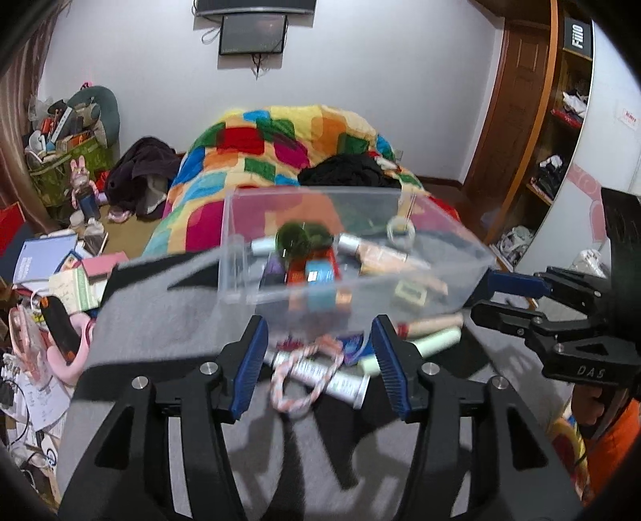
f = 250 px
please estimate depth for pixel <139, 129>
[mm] 1180
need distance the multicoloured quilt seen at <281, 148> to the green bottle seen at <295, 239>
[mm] 632
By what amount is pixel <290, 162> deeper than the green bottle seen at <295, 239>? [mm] 528
